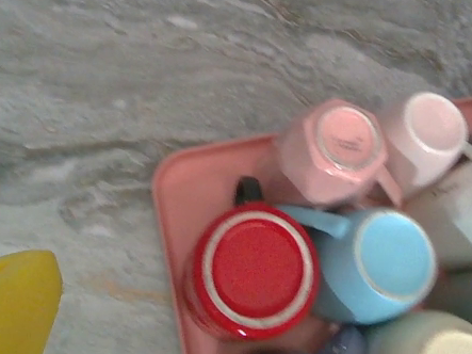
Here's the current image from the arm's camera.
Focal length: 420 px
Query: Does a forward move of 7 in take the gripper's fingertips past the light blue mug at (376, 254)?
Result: yes
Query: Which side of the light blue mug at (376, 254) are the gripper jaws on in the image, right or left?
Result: left
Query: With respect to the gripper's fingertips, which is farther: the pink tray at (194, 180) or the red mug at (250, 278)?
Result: pink tray
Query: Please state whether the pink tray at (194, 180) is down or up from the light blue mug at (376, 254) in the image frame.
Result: up
